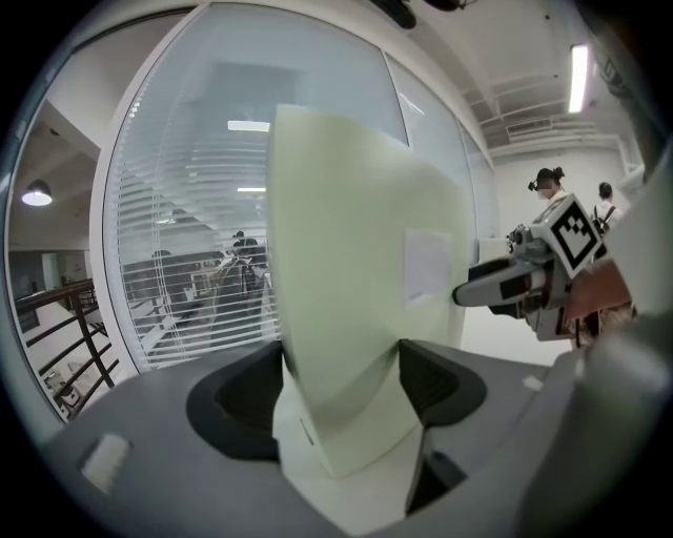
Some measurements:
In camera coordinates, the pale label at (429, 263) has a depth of 10 cm.
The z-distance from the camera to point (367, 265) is 8 cm.
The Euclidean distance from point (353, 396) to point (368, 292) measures 6 cm.
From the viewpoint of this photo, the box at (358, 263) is 7 cm away.
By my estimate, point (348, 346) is 7 cm from the camera.
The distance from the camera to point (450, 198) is 11 cm.
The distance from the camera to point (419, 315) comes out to 10 cm.
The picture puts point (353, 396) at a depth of 7 cm.
